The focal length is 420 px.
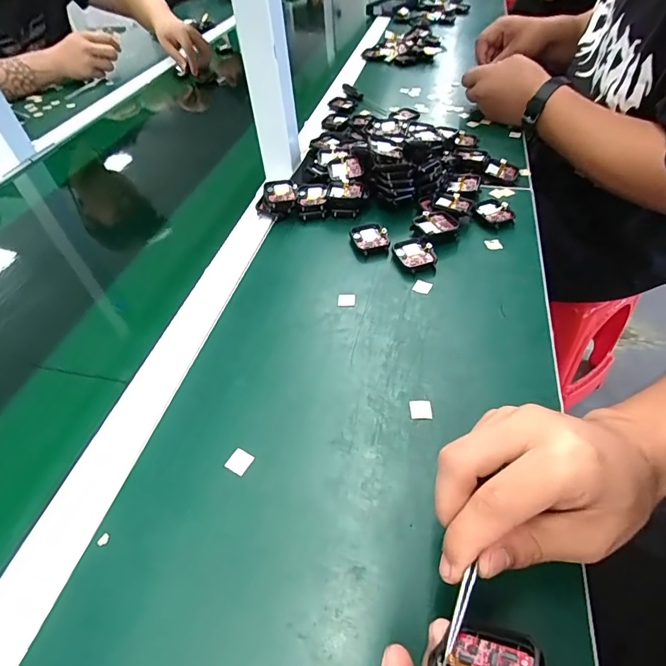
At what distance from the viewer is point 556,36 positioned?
2.393 ft

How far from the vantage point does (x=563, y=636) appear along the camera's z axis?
0.228 metres

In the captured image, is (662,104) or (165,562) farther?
(662,104)

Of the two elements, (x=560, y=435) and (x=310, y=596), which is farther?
(x=310, y=596)

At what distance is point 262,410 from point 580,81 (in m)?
0.754

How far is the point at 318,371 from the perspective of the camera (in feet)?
1.118

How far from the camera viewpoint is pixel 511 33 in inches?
26.43

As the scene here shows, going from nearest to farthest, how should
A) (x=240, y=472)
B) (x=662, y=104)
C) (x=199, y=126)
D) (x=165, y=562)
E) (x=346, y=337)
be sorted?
(x=165, y=562), (x=240, y=472), (x=346, y=337), (x=662, y=104), (x=199, y=126)

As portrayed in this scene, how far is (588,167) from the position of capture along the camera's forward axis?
57.7 centimetres

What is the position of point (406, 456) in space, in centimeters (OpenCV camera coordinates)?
(5.2, 8.7, 29.4)

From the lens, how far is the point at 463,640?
0.171 metres

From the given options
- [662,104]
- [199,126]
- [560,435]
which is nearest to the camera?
[560,435]

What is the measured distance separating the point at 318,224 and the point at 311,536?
338 millimetres

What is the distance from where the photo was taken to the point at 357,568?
0.250 m

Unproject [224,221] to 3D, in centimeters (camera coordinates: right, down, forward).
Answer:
(-44.3, -45.4, 169.0)

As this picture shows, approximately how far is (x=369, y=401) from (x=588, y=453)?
16.1 centimetres

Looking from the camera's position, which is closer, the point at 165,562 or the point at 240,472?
the point at 165,562

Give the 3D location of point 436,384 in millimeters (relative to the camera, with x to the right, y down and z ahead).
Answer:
(83, 41, 333)

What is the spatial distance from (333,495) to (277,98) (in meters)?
0.430

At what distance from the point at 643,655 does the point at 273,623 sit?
1.041ft

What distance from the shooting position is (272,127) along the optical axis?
50.6cm

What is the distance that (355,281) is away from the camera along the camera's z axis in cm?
41.6

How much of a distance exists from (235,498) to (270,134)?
1.402 ft
